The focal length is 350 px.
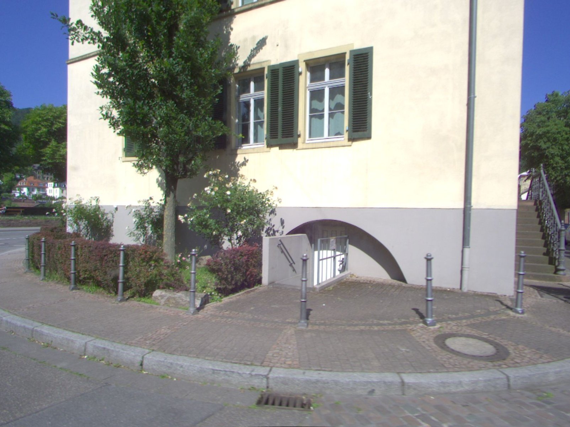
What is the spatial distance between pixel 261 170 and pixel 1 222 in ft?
104

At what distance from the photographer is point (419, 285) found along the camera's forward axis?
6918 millimetres

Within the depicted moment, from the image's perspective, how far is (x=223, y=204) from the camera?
6.84m

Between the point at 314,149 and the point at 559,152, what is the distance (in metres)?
49.1

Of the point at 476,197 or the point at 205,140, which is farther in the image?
the point at 205,140

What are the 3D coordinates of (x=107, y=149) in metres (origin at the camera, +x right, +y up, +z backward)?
(-5.79, 2.01, -11.52)

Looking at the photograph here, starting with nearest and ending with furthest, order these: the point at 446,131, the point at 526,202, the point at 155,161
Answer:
the point at 446,131
the point at 155,161
the point at 526,202

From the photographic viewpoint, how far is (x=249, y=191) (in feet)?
25.4

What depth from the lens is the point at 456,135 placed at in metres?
6.64

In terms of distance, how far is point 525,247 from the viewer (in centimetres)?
915

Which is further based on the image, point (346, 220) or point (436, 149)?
point (346, 220)

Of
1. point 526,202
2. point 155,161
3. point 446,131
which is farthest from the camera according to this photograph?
point 526,202

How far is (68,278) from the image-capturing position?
7514 mm

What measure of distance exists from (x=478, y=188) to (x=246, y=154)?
5.26m

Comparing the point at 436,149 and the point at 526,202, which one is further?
the point at 526,202

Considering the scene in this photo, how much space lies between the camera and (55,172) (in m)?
45.2

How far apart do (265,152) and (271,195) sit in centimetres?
114

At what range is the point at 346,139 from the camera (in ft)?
25.1

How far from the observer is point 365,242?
7.84m

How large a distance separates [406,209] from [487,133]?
6.36 feet

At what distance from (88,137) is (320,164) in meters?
8.70

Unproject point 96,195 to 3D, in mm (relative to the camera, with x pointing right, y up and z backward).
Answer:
(-6329, 592, -11837)

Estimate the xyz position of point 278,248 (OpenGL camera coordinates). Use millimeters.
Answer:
(-127, -688, -7165)
